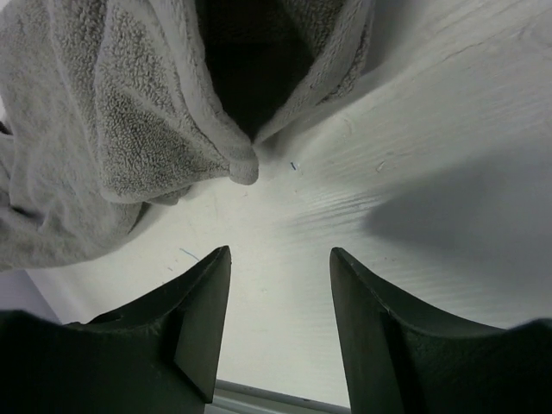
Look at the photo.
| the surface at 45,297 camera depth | 0.712 m |
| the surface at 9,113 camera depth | 0.274 m |
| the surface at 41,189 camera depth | 0.337 m |
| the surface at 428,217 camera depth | 0.135 m |
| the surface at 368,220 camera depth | 0.152 m |
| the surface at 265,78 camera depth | 0.140 m |
